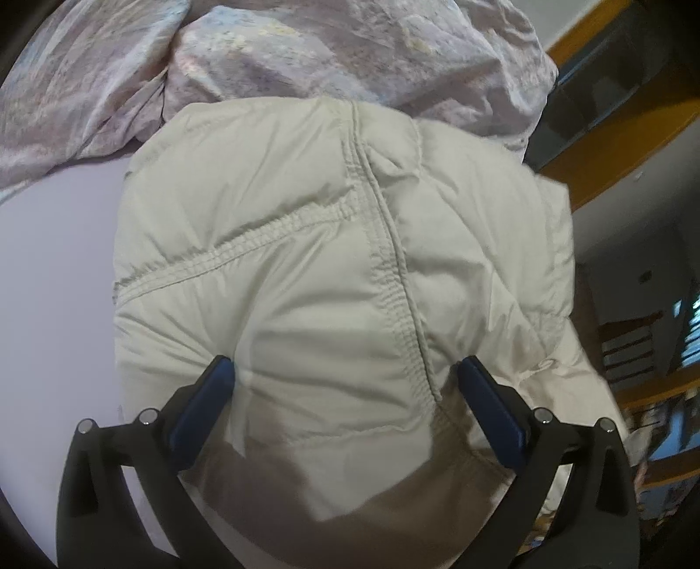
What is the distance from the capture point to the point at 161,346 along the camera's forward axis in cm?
9.7

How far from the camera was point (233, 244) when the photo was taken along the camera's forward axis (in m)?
0.105

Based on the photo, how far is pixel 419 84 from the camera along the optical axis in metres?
0.230

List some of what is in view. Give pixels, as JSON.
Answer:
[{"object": "cream quilted puffer jacket", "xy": [333, 245]}, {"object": "crumpled pink patterned quilt", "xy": [306, 53]}, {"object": "lavender bed sheet", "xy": [57, 272]}]

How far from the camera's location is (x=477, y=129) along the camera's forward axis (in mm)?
312

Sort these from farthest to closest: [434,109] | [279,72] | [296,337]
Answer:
1. [434,109]
2. [279,72]
3. [296,337]

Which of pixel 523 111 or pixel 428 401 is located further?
pixel 523 111

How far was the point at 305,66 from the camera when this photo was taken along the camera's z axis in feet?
0.663

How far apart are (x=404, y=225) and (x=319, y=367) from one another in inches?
2.62

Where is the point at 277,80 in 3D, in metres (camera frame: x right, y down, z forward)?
(-0.072, -0.206, 0.205)

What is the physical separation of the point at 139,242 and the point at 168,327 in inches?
1.76

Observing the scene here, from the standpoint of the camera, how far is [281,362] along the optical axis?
0.097 metres

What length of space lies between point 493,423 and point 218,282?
119 millimetres

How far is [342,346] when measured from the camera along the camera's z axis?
0.098 metres

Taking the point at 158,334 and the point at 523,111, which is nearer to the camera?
the point at 158,334

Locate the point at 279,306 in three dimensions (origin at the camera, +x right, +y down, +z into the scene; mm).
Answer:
(-26, 8, 99)

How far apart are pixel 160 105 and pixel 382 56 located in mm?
249

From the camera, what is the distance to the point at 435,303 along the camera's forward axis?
4.19 inches
